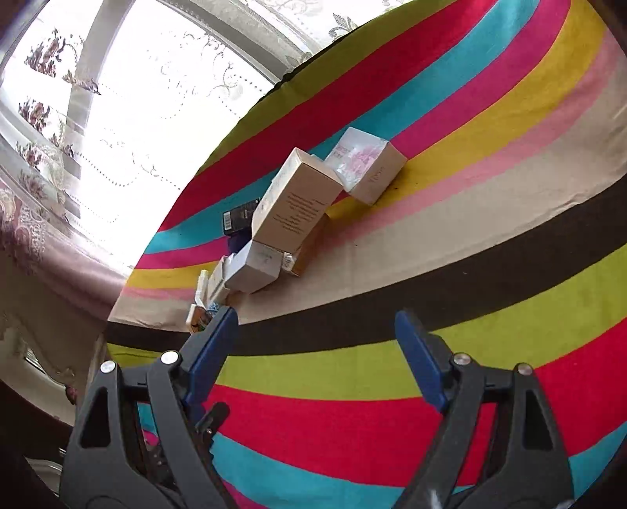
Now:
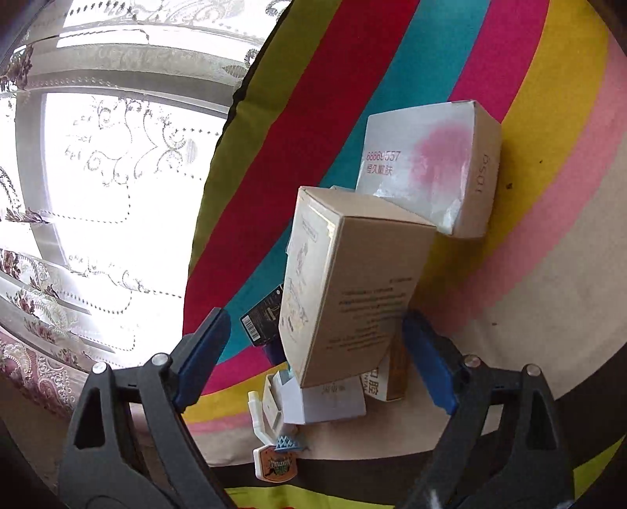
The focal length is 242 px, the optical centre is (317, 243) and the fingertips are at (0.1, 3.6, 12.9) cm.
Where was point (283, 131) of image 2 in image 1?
[302, 111]
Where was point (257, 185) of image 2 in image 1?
[272, 135]
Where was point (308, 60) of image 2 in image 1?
[336, 77]
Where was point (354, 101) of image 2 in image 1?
[348, 115]
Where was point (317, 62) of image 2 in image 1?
[340, 81]
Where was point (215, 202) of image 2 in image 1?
[240, 134]
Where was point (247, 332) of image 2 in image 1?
[223, 222]
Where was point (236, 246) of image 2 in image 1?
[241, 166]
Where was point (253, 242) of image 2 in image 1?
[253, 168]
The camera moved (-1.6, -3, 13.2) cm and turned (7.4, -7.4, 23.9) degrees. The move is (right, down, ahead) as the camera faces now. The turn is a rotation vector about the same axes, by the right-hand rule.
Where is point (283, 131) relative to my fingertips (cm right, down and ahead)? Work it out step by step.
In image 1: (302, 111)
Lens distortion: too large to triangulate
Estimated depth: about 20.0 cm
Right of the camera: about -3.0 cm
Down from the camera: about -10.2 cm
Offset = (right, down, depth) - fingertips = (-3.0, -10.2, 20.0) - (0.1, 3.6, 12.9) = (-3.1, -13.8, 7.1) cm
Between the fingers? no
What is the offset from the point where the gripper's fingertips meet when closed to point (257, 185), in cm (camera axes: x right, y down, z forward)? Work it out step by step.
In image 1: (272, 135)
Lens distortion: too large to triangulate
Estimated depth: about 22.8 cm
Right of the camera: about -5.9 cm
Down from the camera: about -5.8 cm
Offset = (right, down, depth) - fingertips = (-5.9, -5.8, 22.8) - (0.1, 3.6, 12.9) = (-6.0, -9.4, 9.9) cm
Between the fingers? no
